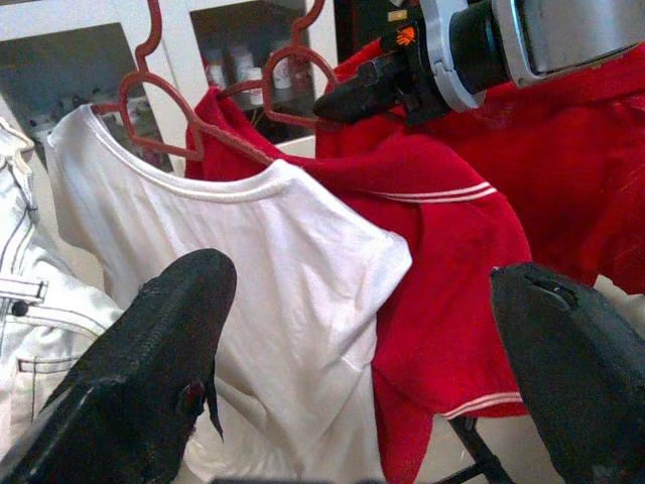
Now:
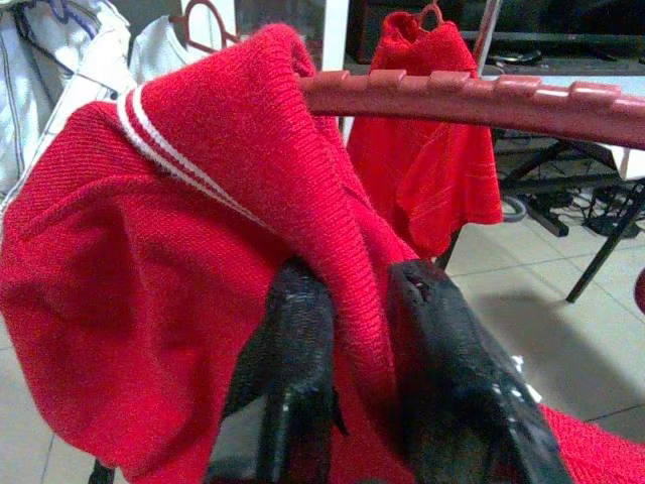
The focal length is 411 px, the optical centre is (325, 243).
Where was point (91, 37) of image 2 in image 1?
out of view
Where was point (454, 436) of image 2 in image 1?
on the gripper
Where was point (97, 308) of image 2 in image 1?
out of view
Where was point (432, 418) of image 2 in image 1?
on the gripper
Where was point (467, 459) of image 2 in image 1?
on the gripper
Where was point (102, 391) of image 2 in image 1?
out of view
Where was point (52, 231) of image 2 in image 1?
out of view
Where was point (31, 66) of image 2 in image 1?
out of view
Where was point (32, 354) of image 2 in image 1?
out of view
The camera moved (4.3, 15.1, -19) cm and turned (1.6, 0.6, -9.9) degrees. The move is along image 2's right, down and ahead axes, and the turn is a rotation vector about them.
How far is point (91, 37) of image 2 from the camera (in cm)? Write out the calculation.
Match in image 1: out of view, so can't triangulate
Estimated depth ≈ 49.2 cm
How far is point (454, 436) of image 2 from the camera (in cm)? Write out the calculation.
Match in image 1: it moves with the camera, so can't triangulate
Estimated depth ≈ 5.8 cm
